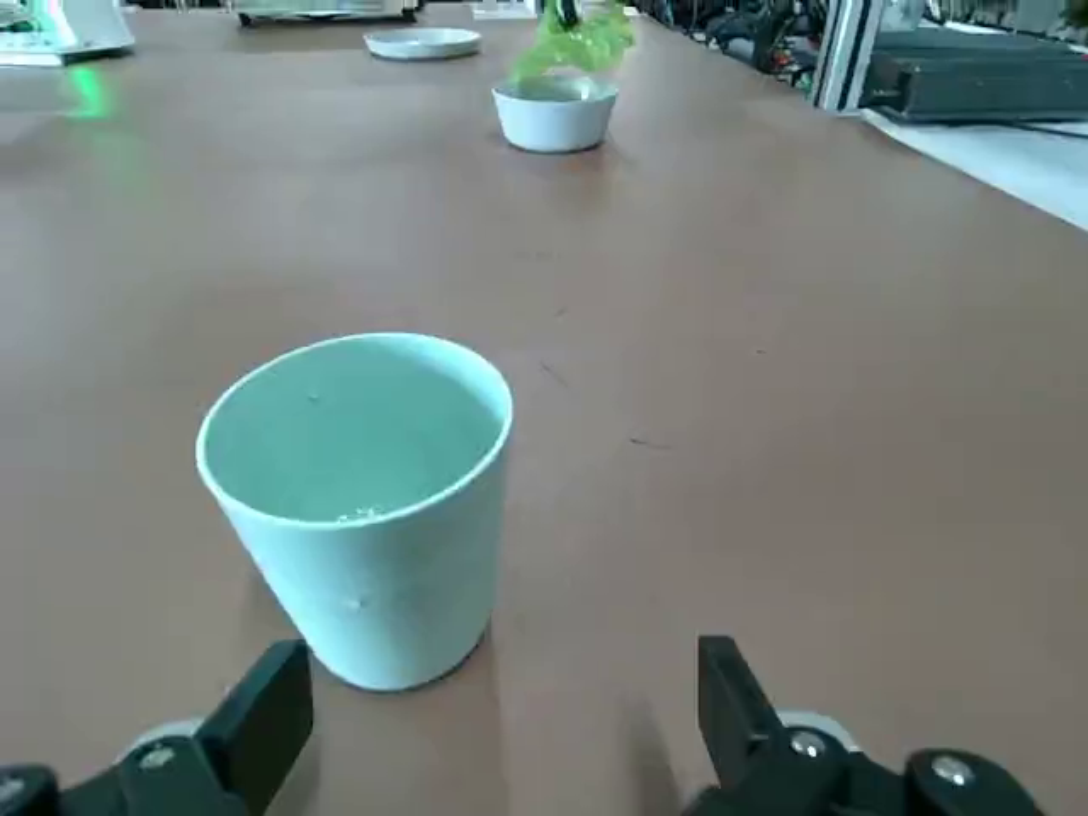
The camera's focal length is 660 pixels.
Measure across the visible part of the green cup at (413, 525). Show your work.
True span ≈ 9.9 cm
Endpoints: (302, 349), (483, 635)
Apparent span = √((483 − 302)² + (635 − 349)²) = 338 px
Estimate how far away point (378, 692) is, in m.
0.191
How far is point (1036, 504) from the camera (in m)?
0.255
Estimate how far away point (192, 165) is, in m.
0.584
